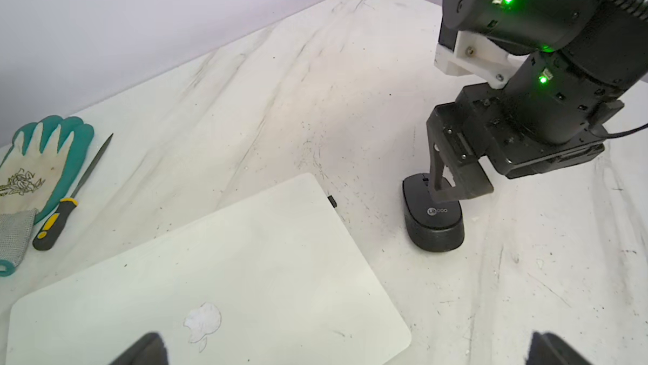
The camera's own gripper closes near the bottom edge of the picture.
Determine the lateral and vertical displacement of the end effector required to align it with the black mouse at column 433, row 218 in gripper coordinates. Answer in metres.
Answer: 0.079m to the right, 0.137m down
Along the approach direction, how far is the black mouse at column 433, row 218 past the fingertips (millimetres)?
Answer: around 235mm
